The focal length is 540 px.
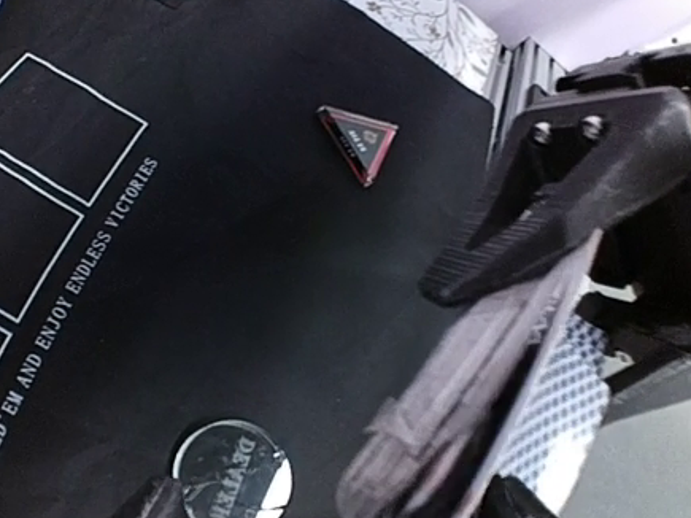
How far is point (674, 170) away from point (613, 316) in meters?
0.067

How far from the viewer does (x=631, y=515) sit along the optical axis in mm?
406

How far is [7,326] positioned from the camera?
228 millimetres

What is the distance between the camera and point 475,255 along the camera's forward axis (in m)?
0.128

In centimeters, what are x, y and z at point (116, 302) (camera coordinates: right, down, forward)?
(-11.8, 2.4, 26.3)

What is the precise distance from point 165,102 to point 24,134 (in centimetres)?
9.5

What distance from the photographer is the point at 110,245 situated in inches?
10.76

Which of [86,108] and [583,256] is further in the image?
[86,108]

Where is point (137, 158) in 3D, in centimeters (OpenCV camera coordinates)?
(-12.3, -5.9, 30.1)

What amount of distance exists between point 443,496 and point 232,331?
22.8 centimetres

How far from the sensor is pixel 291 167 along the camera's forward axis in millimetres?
359

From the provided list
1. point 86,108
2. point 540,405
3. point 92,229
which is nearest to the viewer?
point 540,405

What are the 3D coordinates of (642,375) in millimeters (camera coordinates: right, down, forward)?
(83, 33, 134)

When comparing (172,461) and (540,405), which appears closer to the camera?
(540,405)

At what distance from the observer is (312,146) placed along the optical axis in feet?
1.235

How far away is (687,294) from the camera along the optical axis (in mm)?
146

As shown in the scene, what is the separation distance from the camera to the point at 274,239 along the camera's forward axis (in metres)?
0.330

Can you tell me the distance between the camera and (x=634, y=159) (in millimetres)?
112

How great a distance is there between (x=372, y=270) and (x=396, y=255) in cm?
2.6

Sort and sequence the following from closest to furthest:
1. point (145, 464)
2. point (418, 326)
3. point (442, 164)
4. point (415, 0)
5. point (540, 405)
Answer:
point (540, 405) → point (145, 464) → point (418, 326) → point (442, 164) → point (415, 0)

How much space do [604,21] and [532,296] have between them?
2.149ft

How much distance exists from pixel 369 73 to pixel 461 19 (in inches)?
8.51

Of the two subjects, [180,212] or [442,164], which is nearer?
[180,212]
